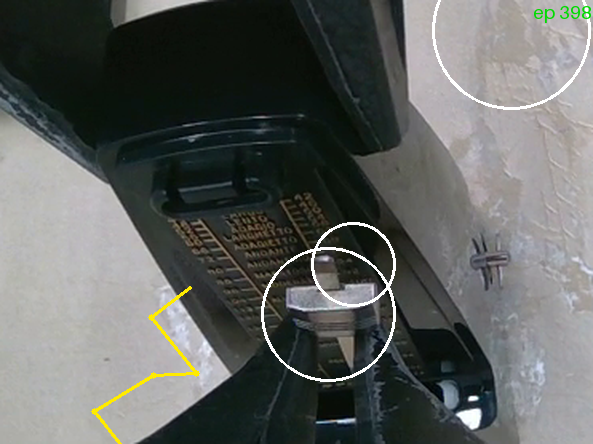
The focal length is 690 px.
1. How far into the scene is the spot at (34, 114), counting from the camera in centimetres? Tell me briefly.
Maybe 11.3 centimetres.
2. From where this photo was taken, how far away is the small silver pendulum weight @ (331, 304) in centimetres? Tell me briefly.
Somewhere near 13.2 centimetres.
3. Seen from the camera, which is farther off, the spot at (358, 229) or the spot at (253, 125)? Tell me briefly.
I'd go with the spot at (358, 229).
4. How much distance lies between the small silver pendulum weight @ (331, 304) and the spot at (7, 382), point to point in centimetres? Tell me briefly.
Just about 24.3 centimetres.
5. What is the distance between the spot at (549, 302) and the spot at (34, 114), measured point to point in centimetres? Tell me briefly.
That's roughly 21.9 centimetres.
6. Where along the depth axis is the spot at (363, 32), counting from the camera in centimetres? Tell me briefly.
9.3 centimetres, roughly.
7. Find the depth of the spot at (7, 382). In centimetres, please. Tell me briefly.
About 32.5 centimetres from the camera.
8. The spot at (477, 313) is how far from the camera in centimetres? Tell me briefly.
I'd estimate 27.7 centimetres.
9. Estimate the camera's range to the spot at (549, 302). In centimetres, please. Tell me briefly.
Roughly 27.0 centimetres from the viewpoint.
